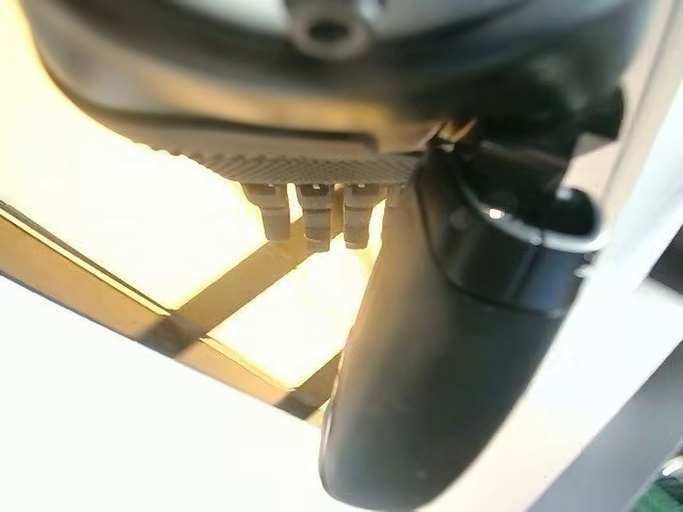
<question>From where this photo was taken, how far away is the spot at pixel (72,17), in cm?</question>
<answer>3.9</answer>
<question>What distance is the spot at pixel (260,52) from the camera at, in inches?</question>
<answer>1.7</answer>
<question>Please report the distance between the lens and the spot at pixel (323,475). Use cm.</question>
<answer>8.2</answer>
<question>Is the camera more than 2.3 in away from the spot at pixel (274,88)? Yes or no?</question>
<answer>No</answer>
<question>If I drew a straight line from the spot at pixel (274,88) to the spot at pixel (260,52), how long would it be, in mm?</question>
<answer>4</answer>
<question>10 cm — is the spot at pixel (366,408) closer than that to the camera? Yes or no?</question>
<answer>Yes</answer>
